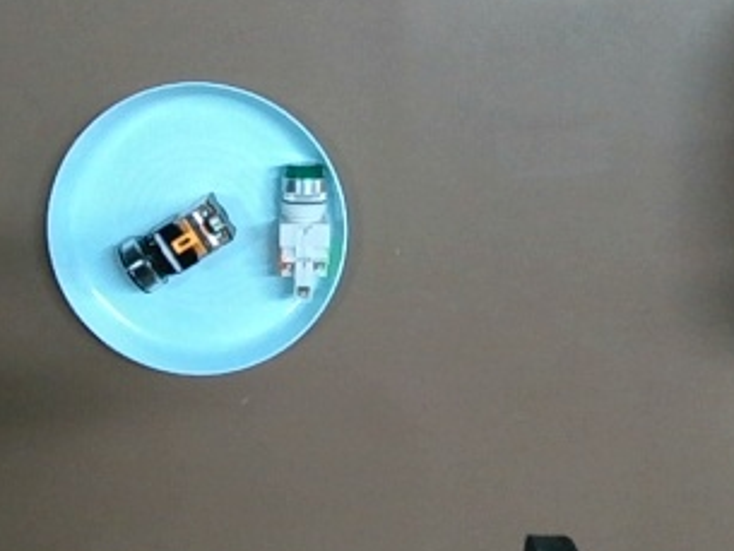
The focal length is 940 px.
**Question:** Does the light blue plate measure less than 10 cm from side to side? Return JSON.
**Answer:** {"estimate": false}

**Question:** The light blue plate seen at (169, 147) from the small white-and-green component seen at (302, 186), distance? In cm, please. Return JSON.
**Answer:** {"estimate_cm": 8.7}

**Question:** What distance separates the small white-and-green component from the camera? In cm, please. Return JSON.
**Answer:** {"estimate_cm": 56.4}

